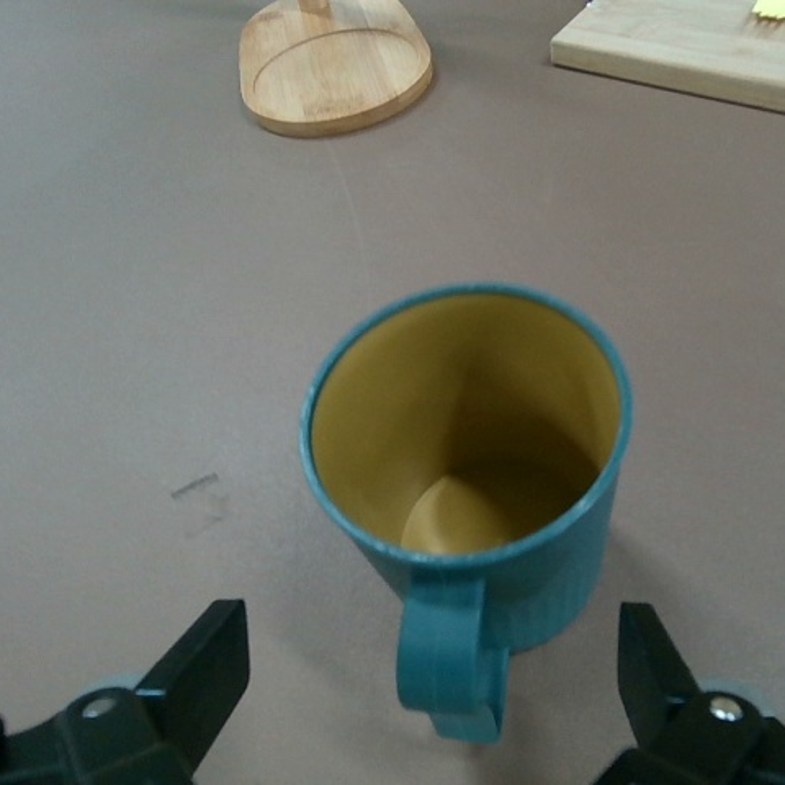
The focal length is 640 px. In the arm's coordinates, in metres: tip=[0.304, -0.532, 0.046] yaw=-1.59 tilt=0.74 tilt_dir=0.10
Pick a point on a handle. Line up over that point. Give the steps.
Handle: at (452, 677)
Where the gripper would land: (433, 639)
Offset right in the picture ~ 0.008 m
Offset up in the picture ~ -0.014 m
Picture right, in the arm's axes = (cos(yaw), sin(yaw)) = (cos(-1.59), sin(-1.59)) = (-0.019, -1.000)
Picture up, in the arm's axes = (-sin(yaw), cos(yaw)) = (1.000, -0.019)
Move = offset right * picture right + offset up * picture up = 0.008 * (-0.019, -1.000) + (-0.014) * (1.000, -0.019) = (-0.014, -0.008) m
New position = tip + move = (0.304, -0.532) + (-0.014, -0.008) = (0.290, -0.540) m
Length of the move = sqrt((-0.014)**2 + (-0.008)**2) = 0.016 m
Lined up already (within 0.02 m)? 0.016 < 0.02, so yes
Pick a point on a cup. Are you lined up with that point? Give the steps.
Cup: at (465, 421)
Where the gripper would land: (433, 639)
Offset right in the picture ~ 0.005 m
Offset up in the picture ~ 0.082 m
Picture right, in the arm's axes = (cos(yaw), sin(yaw)) = (cos(-1.59), sin(-1.59)) = (-0.019, -1.000)
Picture up, in the arm's axes = (-sin(yaw), cos(yaw)) = (1.000, -0.019)
Move = offset right * picture right + offset up * picture up = 0.005 * (-0.019, -1.000) + 0.082 * (1.000, -0.019) = (0.082, -0.007) m
New position = tip + move = (0.304, -0.532) + (0.082, -0.007) = (0.386, -0.539) m
Length of the move = sqrt(0.082**2 + (-0.007)**2) = 0.082 m
Lined up (within 0.02 m)? 0.082 >= 0.02, so no
